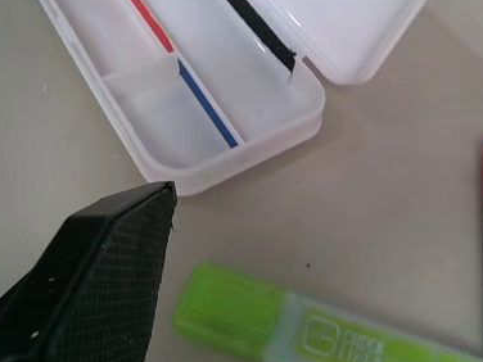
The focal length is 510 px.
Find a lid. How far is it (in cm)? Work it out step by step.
Location: (229, 310)
Edges: (183, 293), (276, 327)
Apparent span = sqrt((276 - 183)**2 + (327 - 293)**2) = 99 px
Physical span ~ 3.5 cm
Depth = focal length * physical span / apparent span = 510 * 3.5 / 99 = 18.0 cm
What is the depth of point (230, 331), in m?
0.177
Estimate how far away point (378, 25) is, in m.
0.214
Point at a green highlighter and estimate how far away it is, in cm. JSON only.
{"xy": [294, 335], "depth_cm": 18.1}
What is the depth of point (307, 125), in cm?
22.7
